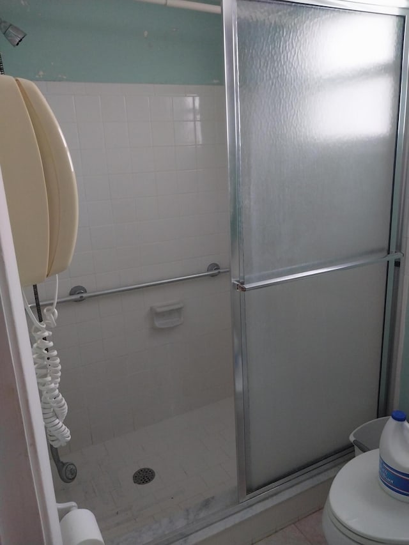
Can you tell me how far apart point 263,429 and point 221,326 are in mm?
960

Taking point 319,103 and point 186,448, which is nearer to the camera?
point 319,103

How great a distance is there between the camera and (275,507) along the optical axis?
1.64 m

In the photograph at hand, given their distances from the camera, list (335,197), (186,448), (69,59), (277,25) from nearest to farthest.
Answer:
(277,25), (335,197), (69,59), (186,448)

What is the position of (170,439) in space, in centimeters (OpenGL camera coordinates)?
(-19, -95, -227)

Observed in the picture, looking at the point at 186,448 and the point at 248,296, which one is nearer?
the point at 248,296

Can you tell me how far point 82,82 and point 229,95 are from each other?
37.8 inches

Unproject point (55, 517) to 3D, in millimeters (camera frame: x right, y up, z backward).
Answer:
(-163, -268, -437)

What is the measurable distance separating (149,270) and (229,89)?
3.92 ft

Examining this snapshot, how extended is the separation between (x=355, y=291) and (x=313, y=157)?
62 centimetres

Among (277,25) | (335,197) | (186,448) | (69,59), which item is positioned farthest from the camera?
(186,448)

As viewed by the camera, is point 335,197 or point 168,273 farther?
point 168,273

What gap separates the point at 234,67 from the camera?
121 centimetres

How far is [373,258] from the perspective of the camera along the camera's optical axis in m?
1.68

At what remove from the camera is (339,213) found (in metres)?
1.55

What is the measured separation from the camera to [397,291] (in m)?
1.79

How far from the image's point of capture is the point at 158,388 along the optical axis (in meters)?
2.38

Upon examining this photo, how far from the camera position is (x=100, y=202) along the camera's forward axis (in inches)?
79.3

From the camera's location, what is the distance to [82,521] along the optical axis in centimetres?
57

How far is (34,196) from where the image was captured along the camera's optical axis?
2.04ft

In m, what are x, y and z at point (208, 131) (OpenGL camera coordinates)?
(0.02, 0.78, -2.21)

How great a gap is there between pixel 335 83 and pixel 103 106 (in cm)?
108

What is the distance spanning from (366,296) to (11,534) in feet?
5.36
